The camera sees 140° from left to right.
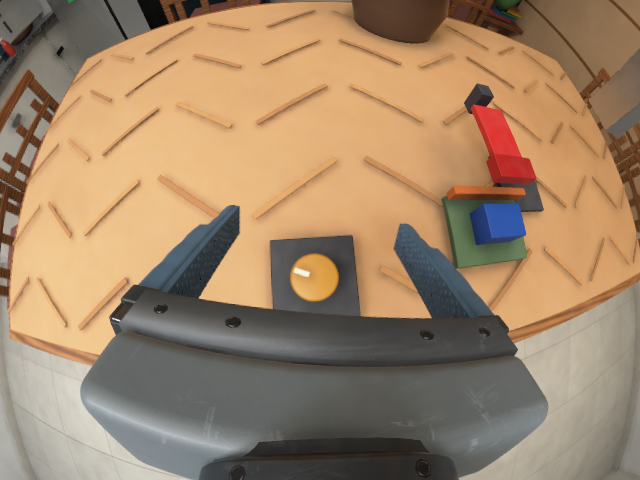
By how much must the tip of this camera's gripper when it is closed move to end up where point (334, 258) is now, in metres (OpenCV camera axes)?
(0.022, 0.038, 0.189)

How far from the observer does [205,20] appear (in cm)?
60.0

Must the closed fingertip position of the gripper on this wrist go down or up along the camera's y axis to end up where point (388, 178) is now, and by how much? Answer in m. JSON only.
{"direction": "up", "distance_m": 0.102}

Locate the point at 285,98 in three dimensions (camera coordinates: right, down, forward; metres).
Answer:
(-0.073, -0.300, 0.497)

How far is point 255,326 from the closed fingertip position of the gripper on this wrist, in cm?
14.4

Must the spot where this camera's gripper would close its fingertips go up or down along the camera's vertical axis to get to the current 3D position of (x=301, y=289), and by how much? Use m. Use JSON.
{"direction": "down", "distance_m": 0.078}

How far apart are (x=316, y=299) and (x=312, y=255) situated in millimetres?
62

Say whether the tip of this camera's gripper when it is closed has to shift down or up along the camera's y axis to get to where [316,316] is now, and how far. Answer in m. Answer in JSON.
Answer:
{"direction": "down", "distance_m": 0.033}

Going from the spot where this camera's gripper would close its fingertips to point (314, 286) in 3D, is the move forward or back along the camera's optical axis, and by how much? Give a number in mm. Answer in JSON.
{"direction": "forward", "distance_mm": 150}

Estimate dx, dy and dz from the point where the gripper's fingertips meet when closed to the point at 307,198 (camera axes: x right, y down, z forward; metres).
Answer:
(-0.021, -0.061, 0.232)

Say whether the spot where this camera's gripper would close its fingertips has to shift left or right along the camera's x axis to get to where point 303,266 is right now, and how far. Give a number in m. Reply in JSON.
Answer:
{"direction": "left", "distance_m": 0.023}

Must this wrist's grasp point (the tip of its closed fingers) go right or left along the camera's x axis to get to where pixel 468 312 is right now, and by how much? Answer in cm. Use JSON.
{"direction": "right", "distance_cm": 6.8}

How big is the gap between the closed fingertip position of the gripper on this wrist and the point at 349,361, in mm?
152

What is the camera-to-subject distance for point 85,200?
16.87 inches

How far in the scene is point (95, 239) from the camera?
407 mm

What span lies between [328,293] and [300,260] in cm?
6.0

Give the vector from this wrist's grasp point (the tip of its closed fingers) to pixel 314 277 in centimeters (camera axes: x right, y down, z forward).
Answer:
(-0.7, 6.2, 15.3)

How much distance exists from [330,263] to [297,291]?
60 mm

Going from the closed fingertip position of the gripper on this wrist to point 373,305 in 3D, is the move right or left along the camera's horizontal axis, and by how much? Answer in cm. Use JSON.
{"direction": "right", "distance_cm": 8.5}

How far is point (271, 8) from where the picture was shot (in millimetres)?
614
